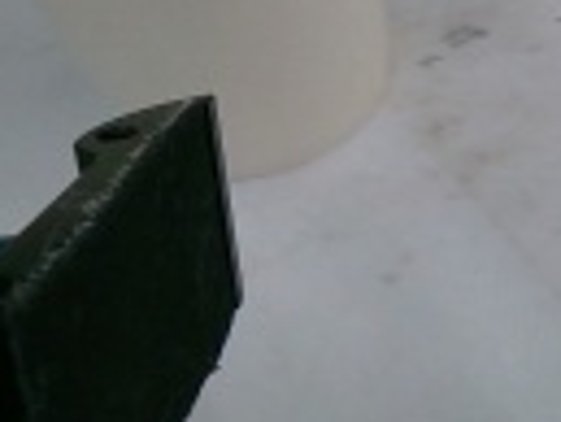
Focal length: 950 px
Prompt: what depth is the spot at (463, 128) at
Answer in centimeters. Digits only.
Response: 17.9

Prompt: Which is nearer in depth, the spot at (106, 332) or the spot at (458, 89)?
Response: spot at (106, 332)

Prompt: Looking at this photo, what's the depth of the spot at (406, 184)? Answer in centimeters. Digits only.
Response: 17.5

